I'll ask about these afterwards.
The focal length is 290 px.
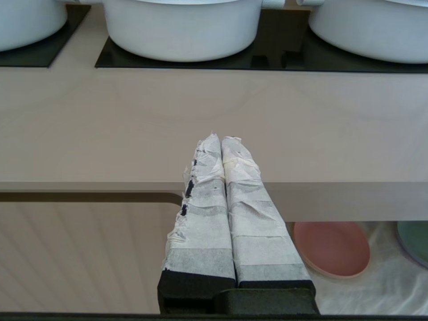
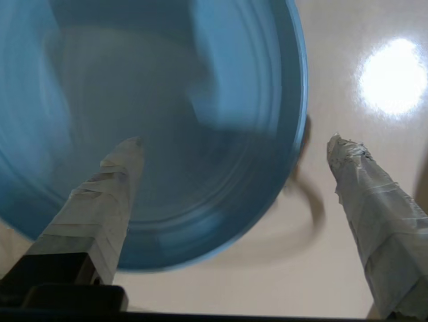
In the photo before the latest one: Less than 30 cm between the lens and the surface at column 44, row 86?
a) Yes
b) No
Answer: b
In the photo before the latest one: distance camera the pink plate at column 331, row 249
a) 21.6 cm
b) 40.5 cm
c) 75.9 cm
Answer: c
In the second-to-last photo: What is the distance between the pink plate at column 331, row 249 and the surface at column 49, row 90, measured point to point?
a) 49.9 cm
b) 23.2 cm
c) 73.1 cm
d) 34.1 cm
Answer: c
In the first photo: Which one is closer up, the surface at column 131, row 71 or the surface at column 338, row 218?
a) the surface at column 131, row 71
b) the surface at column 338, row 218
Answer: b
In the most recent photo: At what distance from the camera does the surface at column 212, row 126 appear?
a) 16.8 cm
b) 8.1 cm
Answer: a
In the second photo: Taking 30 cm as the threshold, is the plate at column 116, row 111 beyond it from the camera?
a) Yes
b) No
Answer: b
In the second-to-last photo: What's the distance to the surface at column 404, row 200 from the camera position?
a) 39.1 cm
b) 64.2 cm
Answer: a
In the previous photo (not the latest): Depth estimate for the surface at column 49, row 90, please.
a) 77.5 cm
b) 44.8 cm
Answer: b
